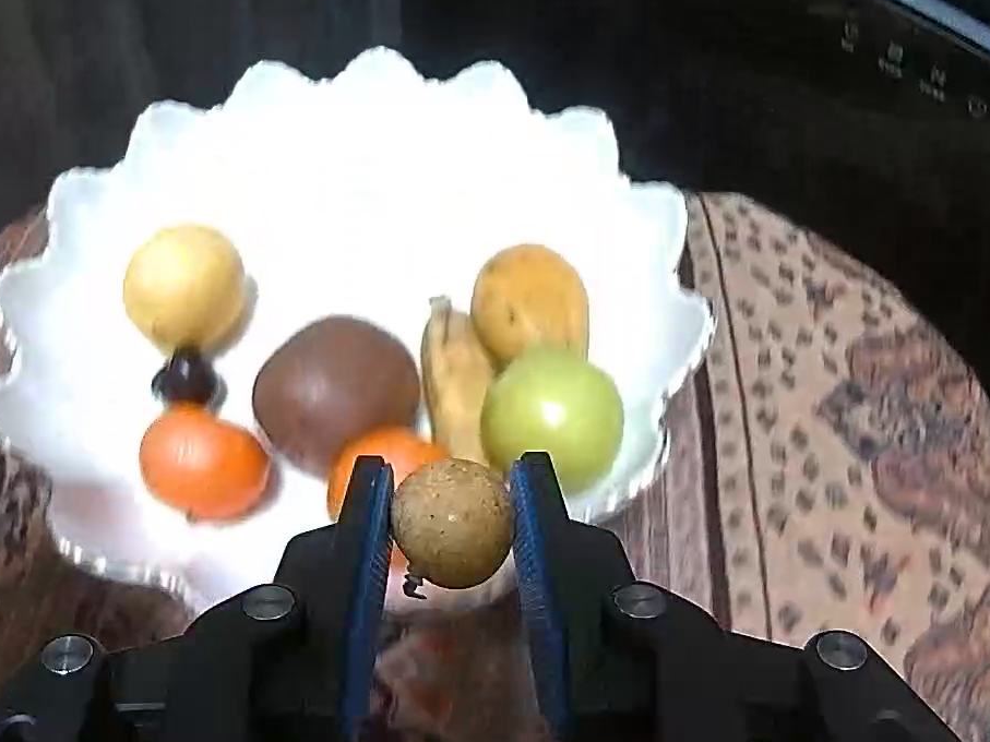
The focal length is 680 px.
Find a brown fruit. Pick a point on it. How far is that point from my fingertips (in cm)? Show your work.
Where the fingertips would meet: pixel (456, 482), depth ≈ 12.9 cm
Brown fruit: pixel (337, 384), depth ≈ 22.7 cm
Forward = object depth - fingertip depth = 22.7 - 12.9 = 9.8 cm
Right of the fingertips ≈ -4.0 cm
Down from the fingertips ≈ -0.6 cm
Total distance = sqrt(forward^2 + right^2 + down^2) = sqrt(9.8^2 + (-4.0)^2 + (-0.6)^2) = 10.6 cm
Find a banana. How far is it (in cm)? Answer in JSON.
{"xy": [454, 371], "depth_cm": 25.5}
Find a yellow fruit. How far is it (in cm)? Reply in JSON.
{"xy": [185, 286], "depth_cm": 26.2}
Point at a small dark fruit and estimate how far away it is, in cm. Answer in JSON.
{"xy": [187, 379], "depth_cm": 25.8}
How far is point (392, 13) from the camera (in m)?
0.57
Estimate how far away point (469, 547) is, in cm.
11.0
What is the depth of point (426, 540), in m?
0.11
